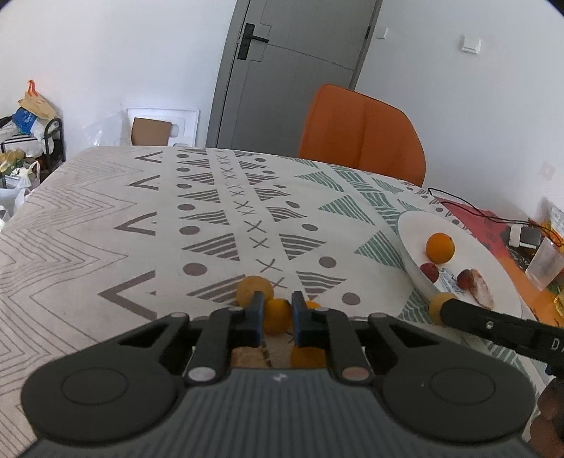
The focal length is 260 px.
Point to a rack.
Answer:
(28,140)

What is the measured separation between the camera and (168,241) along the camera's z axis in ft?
0.704

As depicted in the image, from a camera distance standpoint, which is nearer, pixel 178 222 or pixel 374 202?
pixel 178 222

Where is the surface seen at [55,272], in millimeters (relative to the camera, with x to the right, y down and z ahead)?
(-179, 29, 151)

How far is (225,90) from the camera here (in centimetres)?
136.0

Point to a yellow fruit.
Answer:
(254, 289)

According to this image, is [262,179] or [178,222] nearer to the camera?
[178,222]

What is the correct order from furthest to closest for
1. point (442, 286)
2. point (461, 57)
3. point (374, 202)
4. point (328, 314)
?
point (461, 57)
point (374, 202)
point (442, 286)
point (328, 314)

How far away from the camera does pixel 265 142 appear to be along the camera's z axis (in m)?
1.641

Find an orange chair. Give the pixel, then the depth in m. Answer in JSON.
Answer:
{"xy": [363, 130], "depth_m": 0.753}

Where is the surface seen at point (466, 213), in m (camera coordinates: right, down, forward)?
(0.489, -0.058, 0.558)

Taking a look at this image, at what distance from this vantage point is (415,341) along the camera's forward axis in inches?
3.01

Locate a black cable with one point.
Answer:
[482,214]

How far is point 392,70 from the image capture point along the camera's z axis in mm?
1189

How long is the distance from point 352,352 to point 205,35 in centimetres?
163.0

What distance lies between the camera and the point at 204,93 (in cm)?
134.9

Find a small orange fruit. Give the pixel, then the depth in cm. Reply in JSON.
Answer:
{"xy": [278, 316], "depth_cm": 15.0}

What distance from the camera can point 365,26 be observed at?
1.256 m

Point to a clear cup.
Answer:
[544, 265]

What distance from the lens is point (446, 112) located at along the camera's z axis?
2.943 feet

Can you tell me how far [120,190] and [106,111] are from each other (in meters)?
1.456

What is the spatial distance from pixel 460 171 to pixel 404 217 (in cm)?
85.7

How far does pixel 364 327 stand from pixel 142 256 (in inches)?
6.94
